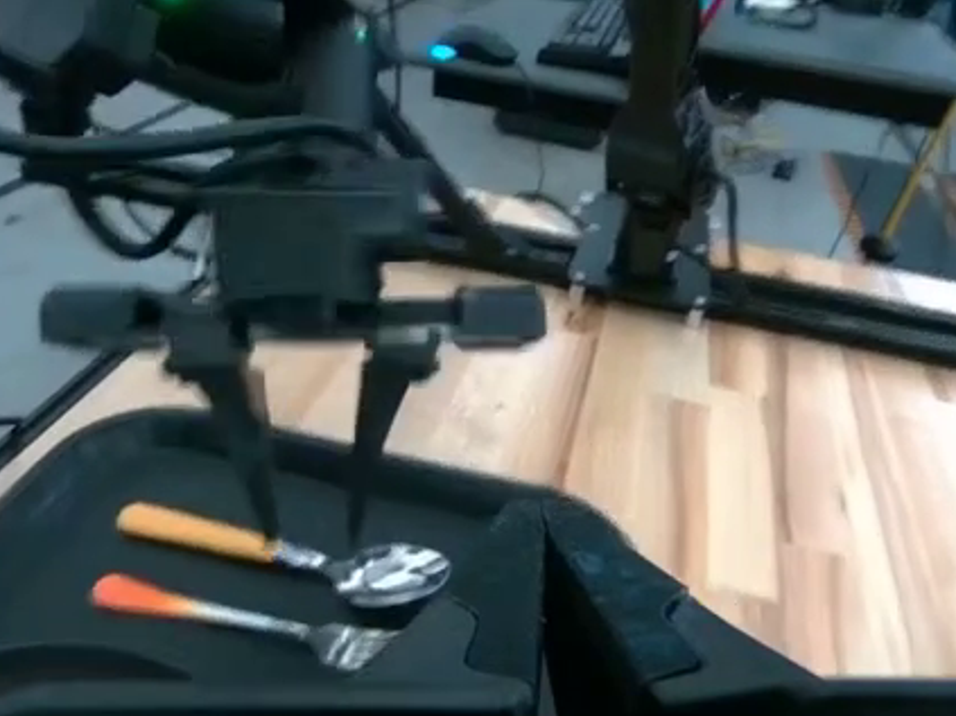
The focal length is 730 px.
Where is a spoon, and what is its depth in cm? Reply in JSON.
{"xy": [394, 574], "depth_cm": 39.7}
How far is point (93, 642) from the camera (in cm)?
35.9
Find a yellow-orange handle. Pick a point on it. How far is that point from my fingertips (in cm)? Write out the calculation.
Where the fingertips would meet: pixel (546, 527), depth ≈ 10.9 cm
Yellow-orange handle: pixel (152, 522), depth ≈ 41.4 cm
Ahead = object depth - fingertip depth = 41.4 - 10.9 = 30.5 cm
Right of the fingertips ≈ -19.4 cm
Down from the fingertips ≈ 5.0 cm
Distance = sqrt(ahead^2 + right^2 + down^2) = sqrt(30.5^2 + (-19.4)^2 + 5.0^2) = 36.5 cm
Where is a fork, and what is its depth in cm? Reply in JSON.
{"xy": [342, 644], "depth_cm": 36.9}
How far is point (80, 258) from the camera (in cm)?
224.0
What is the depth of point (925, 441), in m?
0.544
